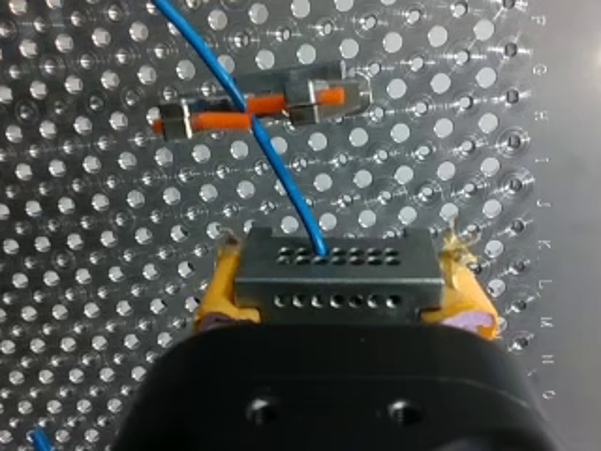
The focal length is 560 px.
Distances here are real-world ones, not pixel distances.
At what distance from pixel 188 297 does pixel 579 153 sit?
212mm

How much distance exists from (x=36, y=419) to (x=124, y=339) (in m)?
0.09

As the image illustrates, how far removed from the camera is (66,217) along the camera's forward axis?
1.034 feet

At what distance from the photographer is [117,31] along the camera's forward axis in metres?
0.28

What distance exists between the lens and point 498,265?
272 mm

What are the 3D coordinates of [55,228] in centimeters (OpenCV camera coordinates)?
(-13.5, 0.2, 32.0)

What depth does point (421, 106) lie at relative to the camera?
262mm

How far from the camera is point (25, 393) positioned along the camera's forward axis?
35.3 centimetres

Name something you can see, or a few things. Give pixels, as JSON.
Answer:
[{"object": "black connector", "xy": [335, 294]}, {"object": "thin blue cable", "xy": [269, 153]}]

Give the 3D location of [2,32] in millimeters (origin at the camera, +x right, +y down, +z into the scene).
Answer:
(-150, -97, 296)

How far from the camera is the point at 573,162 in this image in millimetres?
253

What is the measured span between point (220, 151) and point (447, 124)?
113mm

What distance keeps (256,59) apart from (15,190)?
0.15 meters

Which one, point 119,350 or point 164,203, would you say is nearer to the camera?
point 164,203

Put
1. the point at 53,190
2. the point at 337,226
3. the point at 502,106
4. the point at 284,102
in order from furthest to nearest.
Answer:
the point at 53,190 → the point at 337,226 → the point at 502,106 → the point at 284,102

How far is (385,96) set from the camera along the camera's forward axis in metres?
0.26

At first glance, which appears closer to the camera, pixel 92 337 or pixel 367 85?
pixel 367 85

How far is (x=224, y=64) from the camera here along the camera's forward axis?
0.906 ft
